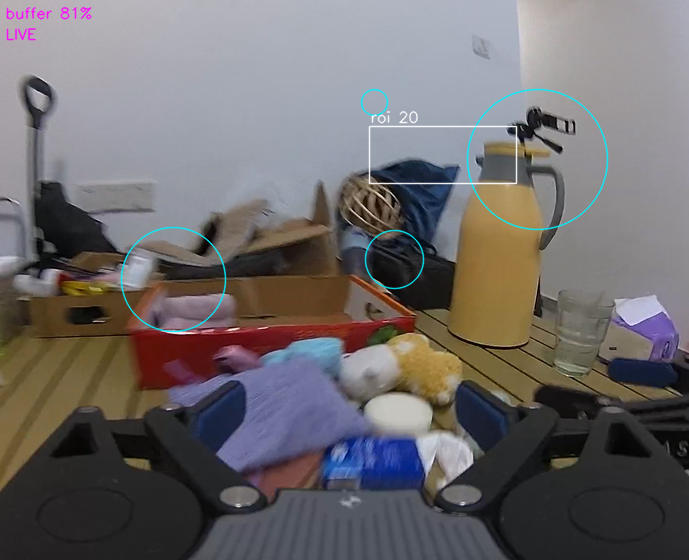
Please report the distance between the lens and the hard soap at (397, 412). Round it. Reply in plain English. Roughly 12in from the viewpoint.
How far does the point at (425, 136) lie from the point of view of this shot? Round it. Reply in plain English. Close to 50in.
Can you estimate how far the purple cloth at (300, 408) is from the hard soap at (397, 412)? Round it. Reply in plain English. Around 4in.
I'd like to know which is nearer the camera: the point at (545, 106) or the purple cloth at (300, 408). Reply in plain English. I'd say the purple cloth at (300, 408).
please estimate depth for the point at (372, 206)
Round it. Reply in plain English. 43in from the camera.
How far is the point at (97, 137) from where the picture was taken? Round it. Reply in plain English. I'd estimate 36in.
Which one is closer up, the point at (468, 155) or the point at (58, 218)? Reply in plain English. The point at (58, 218) is closest.
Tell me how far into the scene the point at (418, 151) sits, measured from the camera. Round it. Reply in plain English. Around 50in.
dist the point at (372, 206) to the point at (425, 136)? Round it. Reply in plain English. Around 16in, point to point.
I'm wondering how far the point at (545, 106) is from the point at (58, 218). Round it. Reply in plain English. That's roughly 110in.
